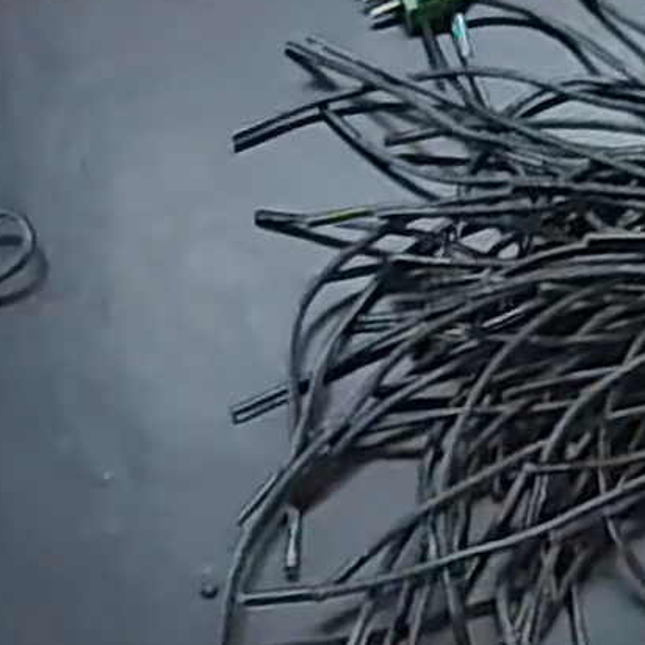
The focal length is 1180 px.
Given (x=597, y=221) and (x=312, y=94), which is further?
(x=312, y=94)

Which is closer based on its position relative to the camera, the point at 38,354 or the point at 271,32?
the point at 38,354

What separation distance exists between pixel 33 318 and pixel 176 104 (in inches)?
2.93

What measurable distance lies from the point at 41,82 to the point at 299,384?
0.396ft

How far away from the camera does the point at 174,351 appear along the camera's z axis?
30.6 centimetres

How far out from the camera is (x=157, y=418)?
29.8cm

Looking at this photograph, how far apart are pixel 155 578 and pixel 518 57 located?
0.17 metres

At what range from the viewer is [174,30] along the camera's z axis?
347 mm

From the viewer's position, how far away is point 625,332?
275 millimetres

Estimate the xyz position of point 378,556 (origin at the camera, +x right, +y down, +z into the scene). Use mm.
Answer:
(13, 53, 268)

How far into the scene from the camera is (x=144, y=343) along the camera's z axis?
307mm

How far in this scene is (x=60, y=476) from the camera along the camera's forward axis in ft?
0.95

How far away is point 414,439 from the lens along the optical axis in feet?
0.96

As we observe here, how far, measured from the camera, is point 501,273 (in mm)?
290

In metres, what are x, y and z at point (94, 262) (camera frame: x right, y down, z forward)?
(-0.060, -0.016, 0.315)

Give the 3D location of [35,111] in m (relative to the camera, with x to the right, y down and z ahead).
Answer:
(-0.081, -0.059, 0.334)

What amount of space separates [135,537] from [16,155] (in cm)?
11.4

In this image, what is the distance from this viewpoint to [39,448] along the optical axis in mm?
294

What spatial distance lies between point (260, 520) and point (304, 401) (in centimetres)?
3.2

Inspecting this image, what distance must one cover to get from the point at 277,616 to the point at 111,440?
0.06m
